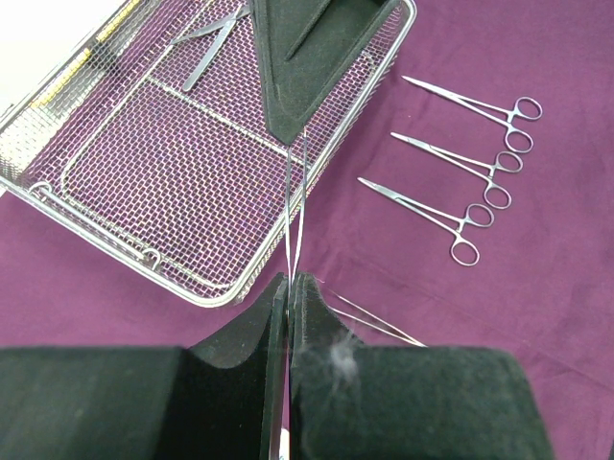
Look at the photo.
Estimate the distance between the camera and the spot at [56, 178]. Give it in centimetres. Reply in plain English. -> The depth of the spot at [56, 178] is 36.8 centimeters.
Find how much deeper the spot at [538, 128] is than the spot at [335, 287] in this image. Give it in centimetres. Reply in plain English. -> The extra depth of the spot at [538, 128] over the spot at [335, 287] is 5.9 centimeters.
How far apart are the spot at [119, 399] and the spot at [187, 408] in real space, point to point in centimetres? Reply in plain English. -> Measured in 3D, the distance from the spot at [119, 399] to the spot at [187, 408] is 0.6 centimeters.
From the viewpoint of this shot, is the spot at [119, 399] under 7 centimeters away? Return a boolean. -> True
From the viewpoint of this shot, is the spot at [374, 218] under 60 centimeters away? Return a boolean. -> True
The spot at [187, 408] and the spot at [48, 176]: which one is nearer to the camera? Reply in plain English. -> In the depth comparison of the spot at [187, 408] and the spot at [48, 176], the closer one is the spot at [187, 408].
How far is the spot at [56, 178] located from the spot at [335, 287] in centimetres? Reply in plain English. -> The straight-line distance between the spot at [56, 178] and the spot at [335, 287] is 29.4 centimeters.
